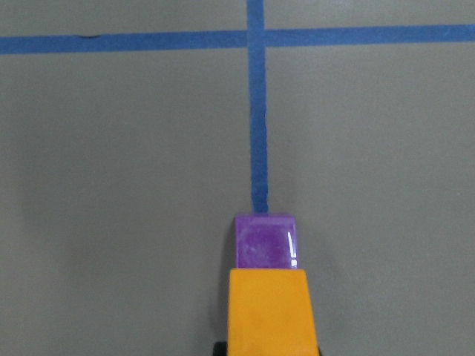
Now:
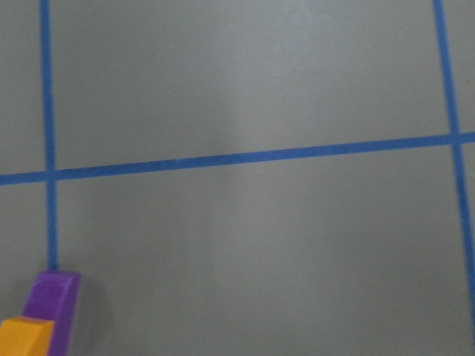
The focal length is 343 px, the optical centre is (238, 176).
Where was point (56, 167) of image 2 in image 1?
[265, 26]
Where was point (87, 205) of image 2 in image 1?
[315, 92]
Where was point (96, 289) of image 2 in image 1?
[327, 230]
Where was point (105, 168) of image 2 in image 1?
[346, 33]
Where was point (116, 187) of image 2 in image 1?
[365, 65]
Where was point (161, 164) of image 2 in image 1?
[440, 32]
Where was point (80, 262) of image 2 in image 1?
[301, 186]
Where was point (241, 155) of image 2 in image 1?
out of view
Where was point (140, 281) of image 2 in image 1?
[398, 222]
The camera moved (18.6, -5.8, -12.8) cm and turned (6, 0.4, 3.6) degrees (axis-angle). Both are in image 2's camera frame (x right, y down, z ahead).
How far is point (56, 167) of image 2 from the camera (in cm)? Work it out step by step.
In image 1: (265, 26)
Lens distortion: small
Corrected for the turn = (265, 26) rotated by (-6, -0.4, -3.6) degrees = (254, 66)
Parallax in x = 254 − 56 = 198 px
Pixels from centre = 254 − 238 = 16 px
Depth = (focal length × move right − pixels from centre × move ahead) ÷ parallax = (343 × 18.6 − 16 × (-12.8)) ÷ 198 = (6379.8 − (-204.8)) ÷ 198 = 6584.6 ÷ 198 = 33.3 cm
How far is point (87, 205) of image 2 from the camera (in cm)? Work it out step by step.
In image 1: (315, 92)
Lens distortion: small
Corrected for the turn = (315, 92) rotated by (-6, -0.4, -3.6) degrees = (307, 125)
Parallax in x = 307 − 87 = 220 px
Pixels from centre = 307 − 238 = 69 px
Depth = (focal length × move right − pixels from centre × move ahead) ÷ parallax = (343 × 18.6 − 69 × (-12.8)) ÷ 220 = (6379.8 − (-883.2)) ÷ 220 = 7263 ÷ 220 = 33.0 cm
